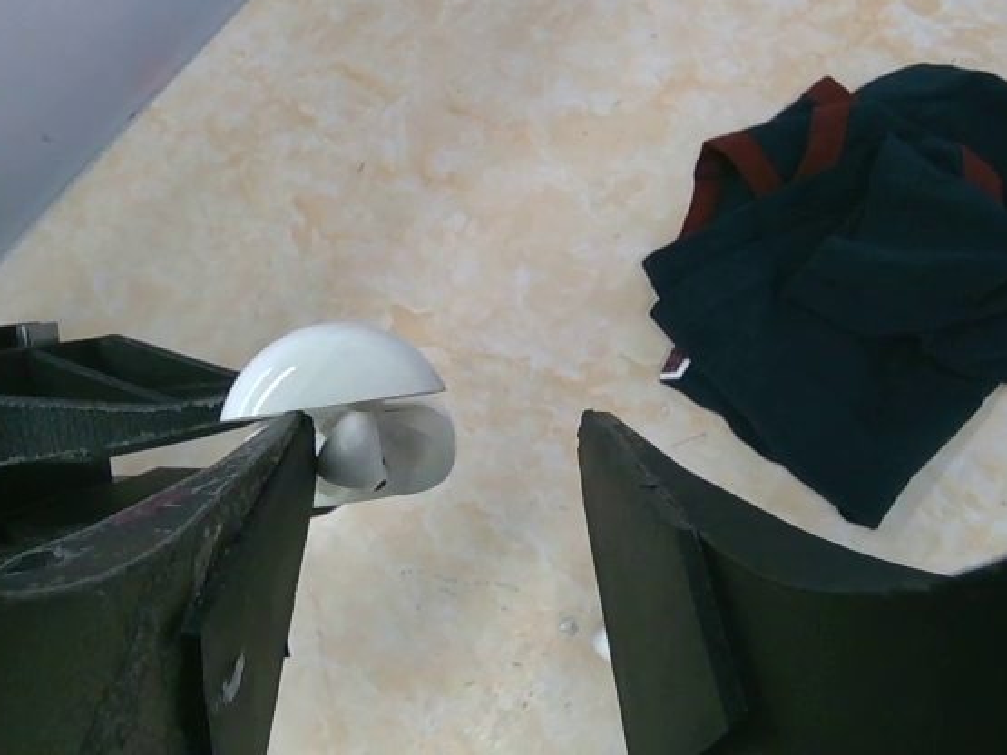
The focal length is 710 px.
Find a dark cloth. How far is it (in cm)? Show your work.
Location: (853, 284)
Opposite edges: (735, 429), (1000, 78)
Apparent size = sqrt((1000 - 735)^2 + (429 - 78)^2) = 440 px
Physical size ≈ 22.8 cm
Distance from the camera = focal length * physical size / apparent size = 710 * 22.8 / 440 = 36.8 cm
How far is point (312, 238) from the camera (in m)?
0.505
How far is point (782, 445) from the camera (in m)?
0.362
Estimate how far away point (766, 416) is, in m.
0.363
